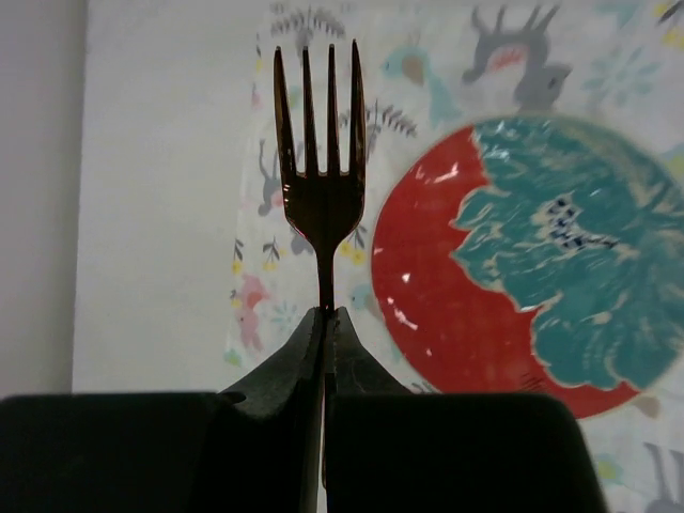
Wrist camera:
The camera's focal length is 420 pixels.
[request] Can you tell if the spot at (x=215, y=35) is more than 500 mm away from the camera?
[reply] no
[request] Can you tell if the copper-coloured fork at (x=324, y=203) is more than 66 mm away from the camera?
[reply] yes
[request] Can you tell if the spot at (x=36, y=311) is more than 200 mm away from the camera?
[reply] yes
